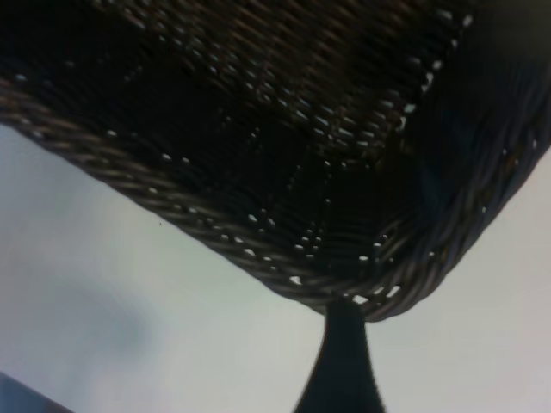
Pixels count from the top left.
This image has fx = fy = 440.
What's the z-distance of the point at (77, 275) from the camera?
=> About 337 mm.
I'd like the distance from the camera to the point at (211, 394).
=> About 320 mm.
How far into the scene is the point at (273, 317), counting from the camera?
=> About 311 mm.
Kindly provide the distance between the point at (176, 277) and the point at (150, 18).
=> About 176 mm.
Any idea how far the point at (211, 394) is from the point at (77, 275)?
=> About 134 mm.
